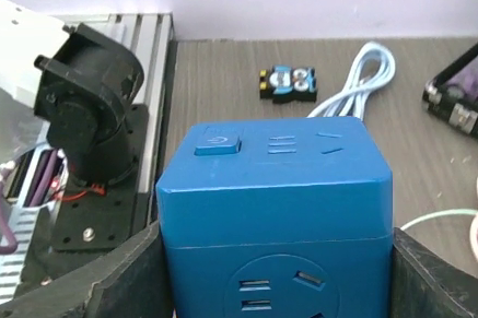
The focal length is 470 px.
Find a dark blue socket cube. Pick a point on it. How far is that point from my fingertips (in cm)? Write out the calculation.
Where the fingertips would meet: at (280, 233), depth ≈ 14.9 cm
Dark blue socket cube: at (272, 189), depth ≈ 11.1 cm
Ahead = object depth − fingertip depth = 11.1 − 14.9 = -3.8 cm
Right of the fingertips ≈ -0.1 cm
Down from the fingertips ≈ -1.5 cm
Straight-line distance = √(ahead² + right² + down²) = √((-3.8)² + (-0.1)² + (-1.5)²) = 4.1 cm
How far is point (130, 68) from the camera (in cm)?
40.9
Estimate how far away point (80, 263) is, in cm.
41.6
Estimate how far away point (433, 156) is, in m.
0.53
